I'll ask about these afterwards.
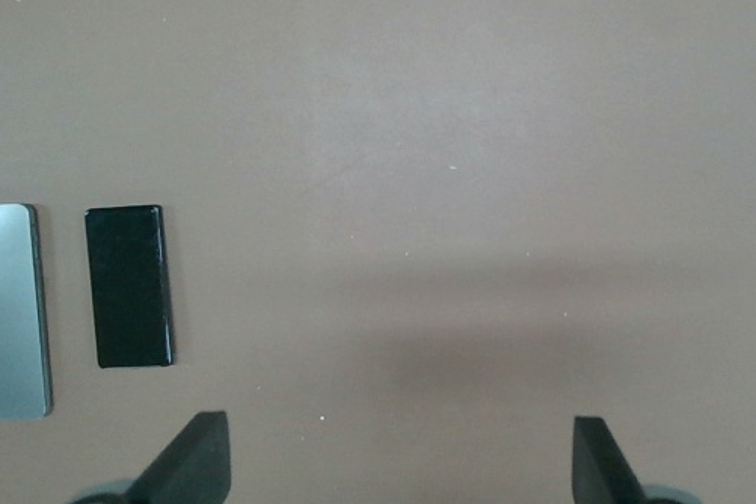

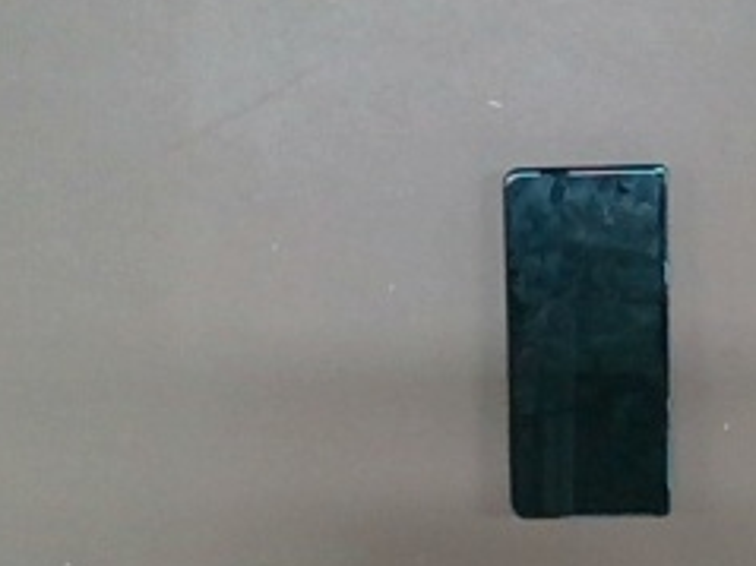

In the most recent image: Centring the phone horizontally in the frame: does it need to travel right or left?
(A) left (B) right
A
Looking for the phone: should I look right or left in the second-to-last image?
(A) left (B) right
A
